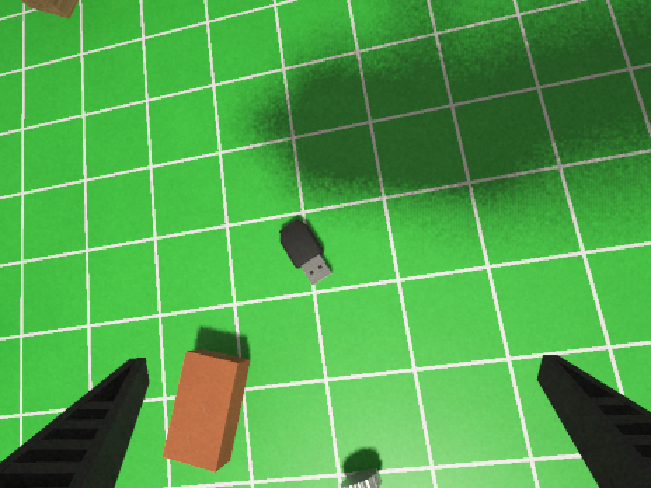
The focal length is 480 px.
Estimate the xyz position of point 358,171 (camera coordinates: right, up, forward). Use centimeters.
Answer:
(1.8, 4.0, 26.7)

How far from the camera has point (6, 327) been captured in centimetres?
28.4

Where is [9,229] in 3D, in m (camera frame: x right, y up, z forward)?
(-0.200, 0.009, 0.295)

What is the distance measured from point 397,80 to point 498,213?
0.092 metres

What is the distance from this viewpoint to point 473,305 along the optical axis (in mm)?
247

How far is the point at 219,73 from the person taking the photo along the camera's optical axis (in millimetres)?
289

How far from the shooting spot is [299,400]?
0.252 m

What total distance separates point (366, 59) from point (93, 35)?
7.29 inches

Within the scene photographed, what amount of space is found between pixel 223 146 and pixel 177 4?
10.6cm

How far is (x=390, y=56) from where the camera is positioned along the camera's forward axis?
0.900ft

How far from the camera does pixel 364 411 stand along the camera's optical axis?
24.7cm

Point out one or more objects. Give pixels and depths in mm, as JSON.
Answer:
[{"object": "block", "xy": [206, 410], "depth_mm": 237}, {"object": "USB stick", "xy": [305, 251], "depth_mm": 256}]

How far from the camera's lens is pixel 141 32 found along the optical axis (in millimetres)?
303

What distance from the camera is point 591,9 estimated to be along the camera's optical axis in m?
0.261
